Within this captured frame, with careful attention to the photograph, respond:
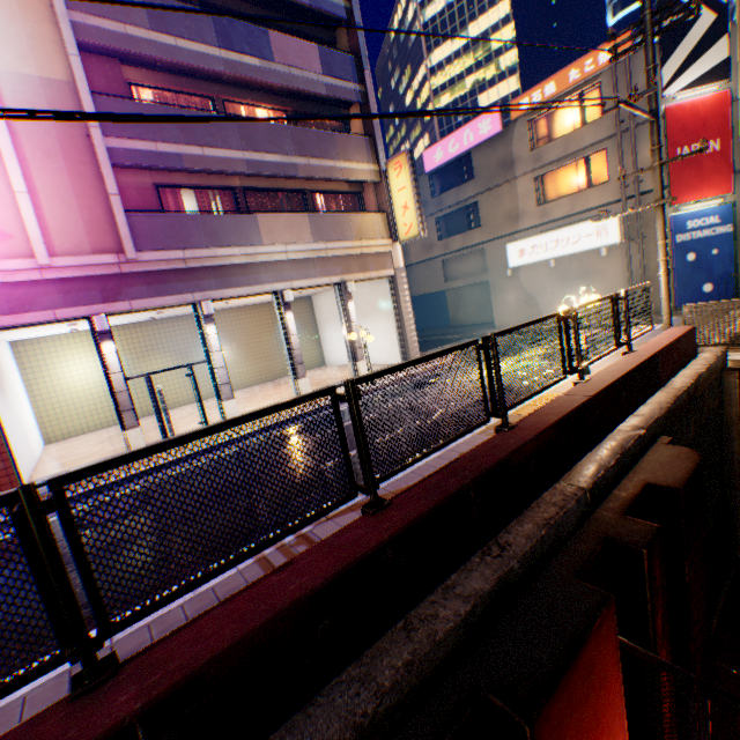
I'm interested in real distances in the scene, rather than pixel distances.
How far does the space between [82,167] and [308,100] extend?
31.2 ft

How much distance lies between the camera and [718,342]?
9.58 metres

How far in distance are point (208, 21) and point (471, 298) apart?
24.5 m

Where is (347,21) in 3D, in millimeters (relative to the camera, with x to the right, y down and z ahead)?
(-925, -14302, 15180)

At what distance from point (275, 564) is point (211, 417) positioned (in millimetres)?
11005

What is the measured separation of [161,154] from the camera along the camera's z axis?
11.1 meters

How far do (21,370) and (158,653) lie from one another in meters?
17.7

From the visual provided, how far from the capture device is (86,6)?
999cm

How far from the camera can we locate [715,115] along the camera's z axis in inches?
640

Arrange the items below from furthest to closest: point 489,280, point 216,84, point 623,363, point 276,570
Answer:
point 489,280 > point 216,84 > point 623,363 > point 276,570

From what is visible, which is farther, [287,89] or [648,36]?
[287,89]

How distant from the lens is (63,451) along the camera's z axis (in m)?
13.7

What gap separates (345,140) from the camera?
594 inches

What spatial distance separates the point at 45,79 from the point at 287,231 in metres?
7.15

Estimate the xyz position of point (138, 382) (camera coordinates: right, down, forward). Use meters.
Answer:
(-10.86, 0.57, 17.33)

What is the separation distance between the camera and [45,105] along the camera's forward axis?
965cm

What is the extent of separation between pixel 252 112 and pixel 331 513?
15619 mm

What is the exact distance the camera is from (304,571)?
291cm

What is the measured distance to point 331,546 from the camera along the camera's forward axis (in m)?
3.17

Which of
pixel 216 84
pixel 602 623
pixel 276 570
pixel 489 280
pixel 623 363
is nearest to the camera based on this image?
pixel 276 570

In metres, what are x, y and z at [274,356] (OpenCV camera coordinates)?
(-5.52, -0.77, 21.41)

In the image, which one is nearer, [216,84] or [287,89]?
[216,84]

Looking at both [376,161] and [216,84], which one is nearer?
[216,84]
